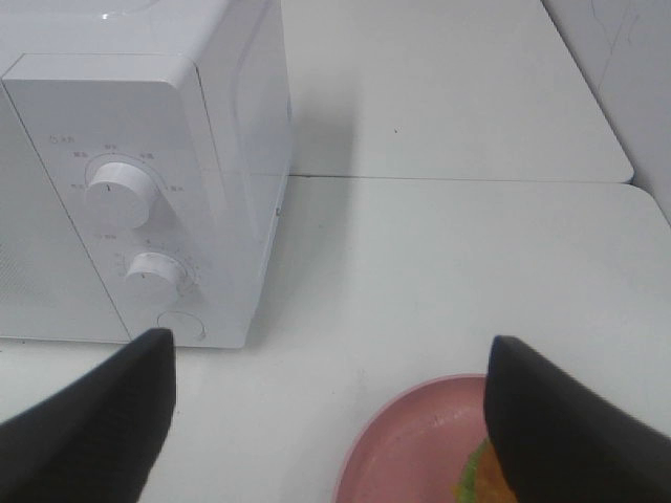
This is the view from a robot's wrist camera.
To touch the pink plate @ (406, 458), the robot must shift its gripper 5 centimetres right, 20 centimetres down and 18 centimetres forward.
